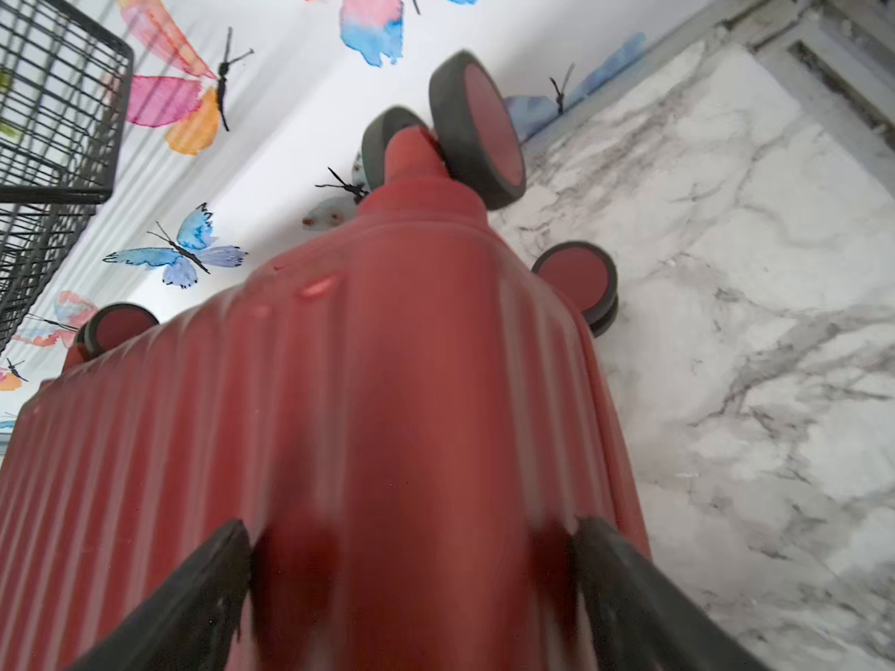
> Relative to the gripper's current aim, how far over and up or down is the suitcase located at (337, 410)?
A) 0.6 inches left, then 1.2 inches up
B) 0.6 inches left, then 1.2 inches down
A) 0.6 inches left, then 1.2 inches up
> How far is the suitcase beyond where the jaws currently end, along the gripper axis in inches?
0.4 inches
